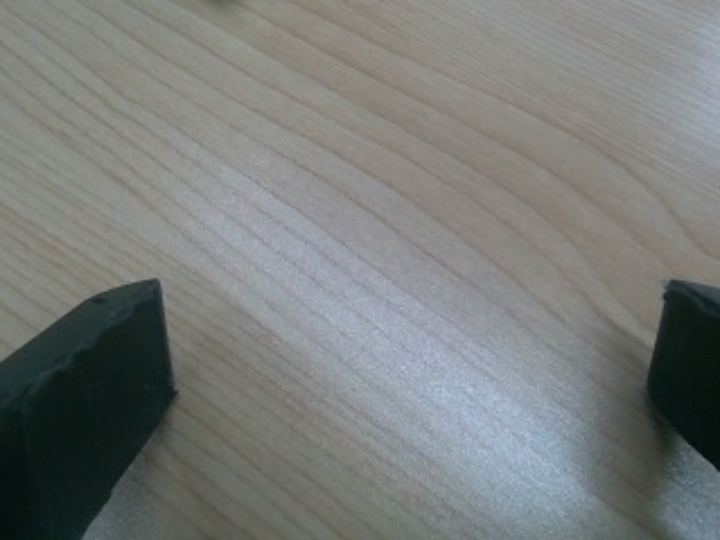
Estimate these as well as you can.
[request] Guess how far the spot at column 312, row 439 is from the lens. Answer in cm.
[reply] 9.3 cm
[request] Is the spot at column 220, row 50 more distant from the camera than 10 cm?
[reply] yes
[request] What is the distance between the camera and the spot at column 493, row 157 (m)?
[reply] 0.121 m
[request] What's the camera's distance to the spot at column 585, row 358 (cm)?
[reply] 9.9 cm
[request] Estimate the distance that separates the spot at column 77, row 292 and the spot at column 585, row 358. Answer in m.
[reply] 0.108 m
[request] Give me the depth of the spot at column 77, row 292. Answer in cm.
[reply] 10.7 cm
